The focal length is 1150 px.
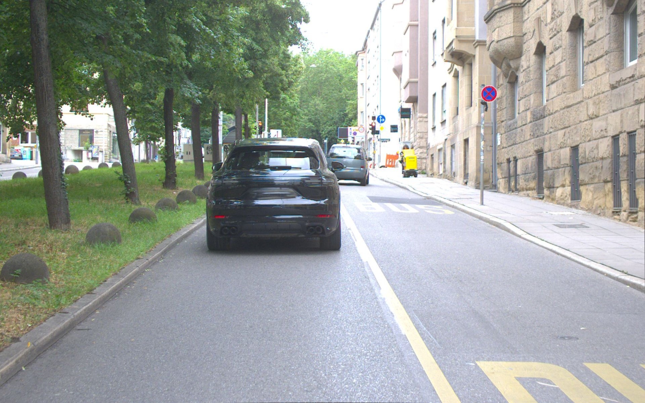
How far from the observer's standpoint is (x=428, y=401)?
721 cm

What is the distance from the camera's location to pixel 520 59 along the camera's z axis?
3369 centimetres

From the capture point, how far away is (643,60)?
75.4 ft

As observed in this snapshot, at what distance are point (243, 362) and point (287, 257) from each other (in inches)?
303

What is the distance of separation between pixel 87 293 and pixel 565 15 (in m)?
20.0

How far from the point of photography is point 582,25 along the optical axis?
88.7 ft

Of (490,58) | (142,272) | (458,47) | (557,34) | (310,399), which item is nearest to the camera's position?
(310,399)

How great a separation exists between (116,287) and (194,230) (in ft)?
25.5

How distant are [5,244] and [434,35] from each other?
46.6m

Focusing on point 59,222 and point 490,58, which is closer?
point 59,222

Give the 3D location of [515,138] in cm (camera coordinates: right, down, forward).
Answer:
(602, -181, 3558)

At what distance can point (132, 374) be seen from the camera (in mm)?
8204

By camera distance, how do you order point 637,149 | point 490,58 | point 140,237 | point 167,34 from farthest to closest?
1. point 490,58
2. point 167,34
3. point 637,149
4. point 140,237

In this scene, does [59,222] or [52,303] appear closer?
[52,303]

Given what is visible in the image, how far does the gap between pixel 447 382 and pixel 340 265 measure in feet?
24.7

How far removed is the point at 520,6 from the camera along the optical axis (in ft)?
108

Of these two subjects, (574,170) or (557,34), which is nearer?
(574,170)

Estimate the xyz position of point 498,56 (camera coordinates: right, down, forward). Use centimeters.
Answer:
(548, -433, 3549)

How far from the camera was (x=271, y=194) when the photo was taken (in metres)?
15.8

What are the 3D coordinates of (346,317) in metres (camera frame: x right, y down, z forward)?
(0.25, 1.13, 10.96)

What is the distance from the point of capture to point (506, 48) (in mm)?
34050

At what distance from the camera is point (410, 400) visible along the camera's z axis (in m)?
7.33

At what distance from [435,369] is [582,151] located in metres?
19.4
